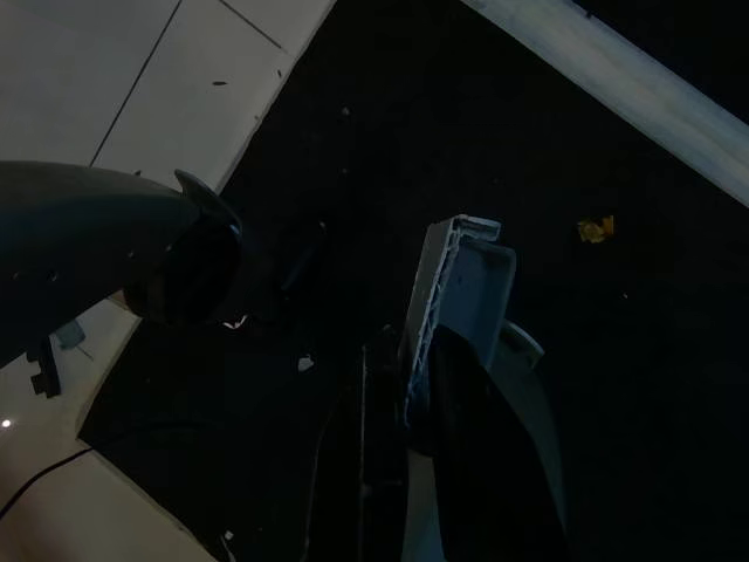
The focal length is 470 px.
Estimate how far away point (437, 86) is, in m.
0.597
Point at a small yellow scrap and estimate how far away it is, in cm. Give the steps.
Position in the image: (595, 230)
Endpoints: (579, 233), (614, 228)
Size in pixels = sqrt((614 - 579)^2 + (233 - 228)^2) = 35 px
True size ≈ 4.2 cm
Distance from the camera = focal length * true size / size in pixels = 470 * 4.2 / 35 = 56.4 cm
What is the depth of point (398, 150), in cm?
61.8
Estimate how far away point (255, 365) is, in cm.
69.9
